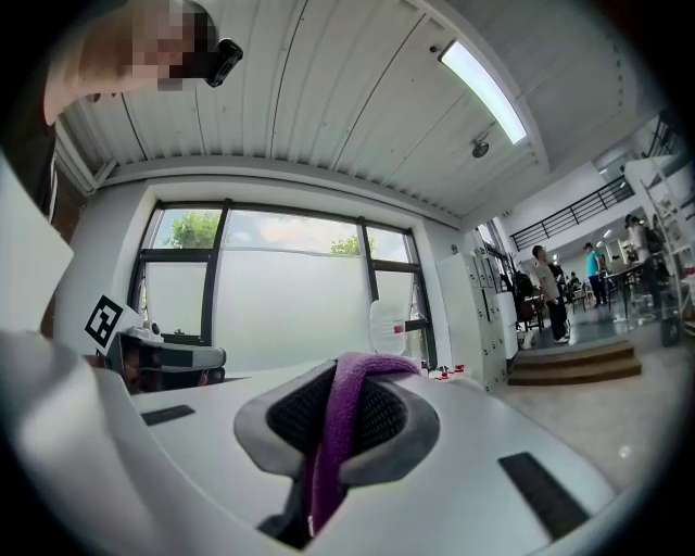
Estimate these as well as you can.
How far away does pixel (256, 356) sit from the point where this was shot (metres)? 1.302 metres
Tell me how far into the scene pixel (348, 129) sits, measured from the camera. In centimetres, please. 123.3 centimetres
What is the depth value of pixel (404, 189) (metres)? 2.063 metres
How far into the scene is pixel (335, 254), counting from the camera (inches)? 75.1 inches
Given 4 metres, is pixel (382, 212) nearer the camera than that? Yes
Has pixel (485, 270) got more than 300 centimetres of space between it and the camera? No
